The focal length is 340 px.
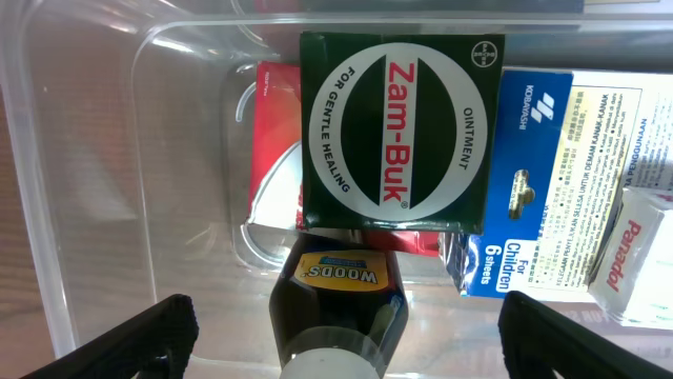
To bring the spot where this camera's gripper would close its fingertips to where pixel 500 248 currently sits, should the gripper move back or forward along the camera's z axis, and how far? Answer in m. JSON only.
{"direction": "forward", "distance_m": 0.053}

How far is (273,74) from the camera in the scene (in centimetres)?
13.1

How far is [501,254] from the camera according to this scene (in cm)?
14.9

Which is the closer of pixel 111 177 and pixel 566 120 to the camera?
pixel 566 120

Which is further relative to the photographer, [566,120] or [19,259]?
[19,259]

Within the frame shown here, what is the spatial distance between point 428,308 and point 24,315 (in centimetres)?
24.2

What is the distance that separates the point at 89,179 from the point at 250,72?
0.107 m

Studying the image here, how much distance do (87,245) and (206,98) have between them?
11.2cm

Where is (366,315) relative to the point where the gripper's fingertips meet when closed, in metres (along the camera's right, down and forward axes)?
(0.010, 0.007, 0.016)

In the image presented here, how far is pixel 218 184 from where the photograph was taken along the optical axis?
0.590 feet

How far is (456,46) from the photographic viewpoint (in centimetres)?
10.1

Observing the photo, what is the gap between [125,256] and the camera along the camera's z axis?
7.59 inches

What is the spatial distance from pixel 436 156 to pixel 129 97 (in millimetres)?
157

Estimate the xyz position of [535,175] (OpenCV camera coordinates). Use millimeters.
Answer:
(81, -6, 139)

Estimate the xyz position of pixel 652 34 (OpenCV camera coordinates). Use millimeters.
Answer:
(136, -68, 148)

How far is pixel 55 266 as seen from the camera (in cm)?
19.7

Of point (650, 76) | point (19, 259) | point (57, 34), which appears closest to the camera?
point (650, 76)

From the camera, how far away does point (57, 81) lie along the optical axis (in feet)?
0.566

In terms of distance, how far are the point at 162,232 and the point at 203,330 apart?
0.208ft

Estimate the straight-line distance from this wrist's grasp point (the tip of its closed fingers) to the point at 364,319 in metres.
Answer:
0.019

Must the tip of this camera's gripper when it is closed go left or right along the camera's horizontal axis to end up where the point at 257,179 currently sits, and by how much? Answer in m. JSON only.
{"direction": "left", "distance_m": 0.033}

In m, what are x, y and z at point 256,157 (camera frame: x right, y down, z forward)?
(-0.034, -0.013, 0.138)

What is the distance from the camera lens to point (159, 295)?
0.647ft

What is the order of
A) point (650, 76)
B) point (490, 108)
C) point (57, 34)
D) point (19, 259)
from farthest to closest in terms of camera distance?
point (19, 259)
point (57, 34)
point (650, 76)
point (490, 108)

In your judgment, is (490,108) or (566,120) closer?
(490,108)

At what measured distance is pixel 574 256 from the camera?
5.77 inches

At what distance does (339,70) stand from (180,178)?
4.64 inches
